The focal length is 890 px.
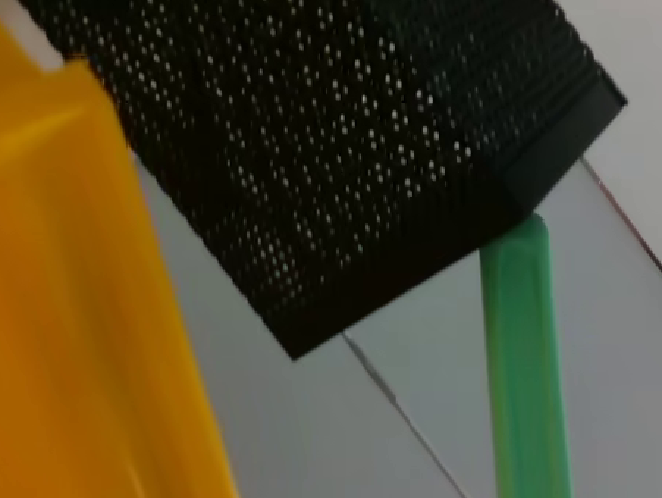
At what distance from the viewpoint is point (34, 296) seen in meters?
0.100

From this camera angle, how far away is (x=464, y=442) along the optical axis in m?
0.577

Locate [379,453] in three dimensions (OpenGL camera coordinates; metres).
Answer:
(0.029, -0.122, -0.528)

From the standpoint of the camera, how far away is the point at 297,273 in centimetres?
19.4

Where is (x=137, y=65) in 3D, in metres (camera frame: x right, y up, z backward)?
(-0.041, 0.039, -0.192)

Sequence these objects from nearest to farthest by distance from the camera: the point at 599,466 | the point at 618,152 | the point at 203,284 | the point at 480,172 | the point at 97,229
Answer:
1. the point at 97,229
2. the point at 480,172
3. the point at 203,284
4. the point at 599,466
5. the point at 618,152

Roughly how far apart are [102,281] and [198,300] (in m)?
0.393

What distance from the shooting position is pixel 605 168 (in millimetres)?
850

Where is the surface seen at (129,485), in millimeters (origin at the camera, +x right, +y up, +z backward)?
(-25, -29, -110)

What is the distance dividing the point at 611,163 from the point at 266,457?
512mm

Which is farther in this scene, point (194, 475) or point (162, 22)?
point (162, 22)

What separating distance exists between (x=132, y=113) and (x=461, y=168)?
0.247 feet

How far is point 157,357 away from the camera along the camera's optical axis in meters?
0.105

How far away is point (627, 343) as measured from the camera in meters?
0.768

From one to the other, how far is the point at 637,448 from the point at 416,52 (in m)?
0.613

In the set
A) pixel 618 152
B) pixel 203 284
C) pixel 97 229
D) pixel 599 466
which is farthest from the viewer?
pixel 618 152

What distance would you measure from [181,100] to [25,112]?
0.336 ft

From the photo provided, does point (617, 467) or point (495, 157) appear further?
point (617, 467)

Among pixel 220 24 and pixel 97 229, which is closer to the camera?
pixel 97 229

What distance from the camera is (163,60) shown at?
0.189 metres

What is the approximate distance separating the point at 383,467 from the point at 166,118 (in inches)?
14.71

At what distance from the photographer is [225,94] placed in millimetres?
186

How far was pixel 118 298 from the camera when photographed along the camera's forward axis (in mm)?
102
